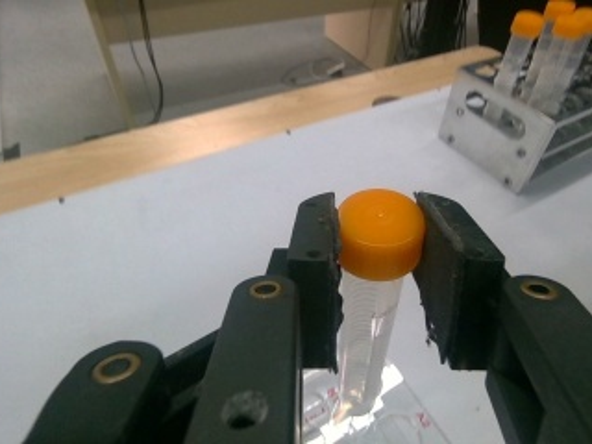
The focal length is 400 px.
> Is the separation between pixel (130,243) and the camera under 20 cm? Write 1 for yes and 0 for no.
0
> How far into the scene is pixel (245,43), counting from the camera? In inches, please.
It's about 86.0 in away.
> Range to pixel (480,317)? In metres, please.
The camera is 0.075 m from pixel (480,317).
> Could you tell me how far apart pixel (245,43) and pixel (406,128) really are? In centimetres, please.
Approximately 202.1 cm.
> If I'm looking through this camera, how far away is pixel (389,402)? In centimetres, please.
Pixel (389,402) sits about 14.8 cm away.
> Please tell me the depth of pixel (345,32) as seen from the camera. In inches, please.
Around 82.6 in.
